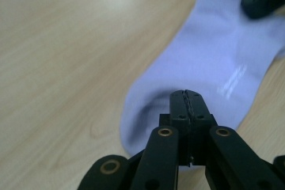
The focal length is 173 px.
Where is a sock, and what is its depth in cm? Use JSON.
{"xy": [211, 71], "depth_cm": 14.0}
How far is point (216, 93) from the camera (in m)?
0.127
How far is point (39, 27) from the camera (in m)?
0.166
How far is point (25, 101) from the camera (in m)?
0.135
